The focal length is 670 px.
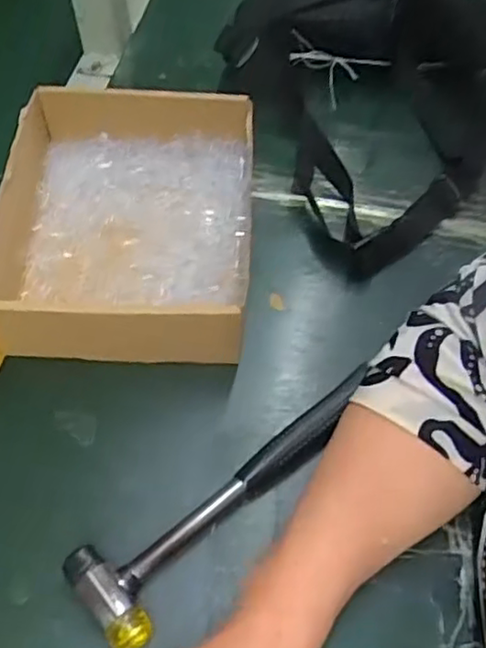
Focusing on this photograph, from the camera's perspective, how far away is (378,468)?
1.225 feet

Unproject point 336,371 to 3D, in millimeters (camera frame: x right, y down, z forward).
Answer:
(66, 34, 475)

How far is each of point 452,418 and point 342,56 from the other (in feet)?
1.26

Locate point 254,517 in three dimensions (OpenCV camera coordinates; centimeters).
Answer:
(0.7, 12.0, 41.6)

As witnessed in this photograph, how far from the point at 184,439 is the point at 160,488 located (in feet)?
0.12

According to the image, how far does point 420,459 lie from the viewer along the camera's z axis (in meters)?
0.37

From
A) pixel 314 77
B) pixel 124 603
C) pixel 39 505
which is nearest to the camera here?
pixel 124 603

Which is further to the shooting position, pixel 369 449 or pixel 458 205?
pixel 458 205

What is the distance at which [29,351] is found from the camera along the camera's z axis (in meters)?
0.47

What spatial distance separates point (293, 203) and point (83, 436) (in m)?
0.26

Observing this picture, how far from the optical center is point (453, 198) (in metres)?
0.56

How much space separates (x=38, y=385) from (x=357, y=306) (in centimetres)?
24.0

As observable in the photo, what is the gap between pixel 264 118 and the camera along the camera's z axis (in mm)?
588

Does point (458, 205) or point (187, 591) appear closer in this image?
point (187, 591)

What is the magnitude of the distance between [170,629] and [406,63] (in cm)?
51.4

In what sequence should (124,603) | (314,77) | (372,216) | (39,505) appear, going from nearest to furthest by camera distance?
(124,603)
(39,505)
(372,216)
(314,77)

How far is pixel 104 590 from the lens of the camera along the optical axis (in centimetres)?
37.0

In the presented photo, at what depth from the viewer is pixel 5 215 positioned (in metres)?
0.48

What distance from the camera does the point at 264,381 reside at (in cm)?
46.9

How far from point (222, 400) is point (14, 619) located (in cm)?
18.2

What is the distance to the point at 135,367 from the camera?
472 millimetres

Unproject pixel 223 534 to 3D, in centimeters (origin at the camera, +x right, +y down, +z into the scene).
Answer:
(-1.2, 12.9, 41.2)
